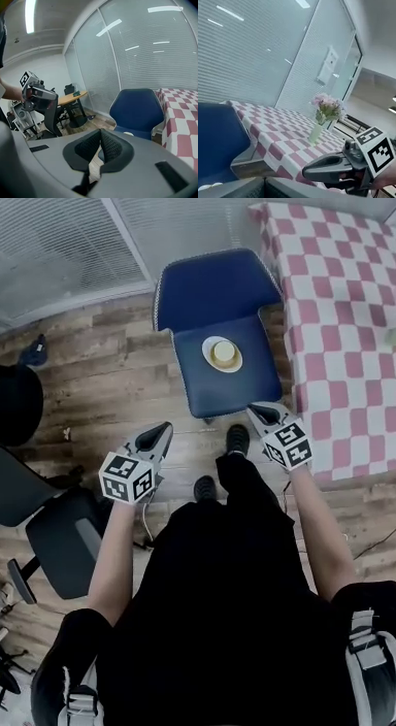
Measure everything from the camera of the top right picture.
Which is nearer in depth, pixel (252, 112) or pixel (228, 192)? Pixel (228, 192)
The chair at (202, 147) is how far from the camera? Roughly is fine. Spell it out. Forty-four centimetres
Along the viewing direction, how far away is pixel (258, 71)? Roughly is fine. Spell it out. One hundred five centimetres
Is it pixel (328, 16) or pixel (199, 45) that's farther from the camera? Pixel (328, 16)
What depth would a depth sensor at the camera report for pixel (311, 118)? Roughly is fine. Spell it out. Two hundred ten centimetres
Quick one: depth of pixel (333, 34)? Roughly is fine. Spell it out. One hundred seventy-four centimetres
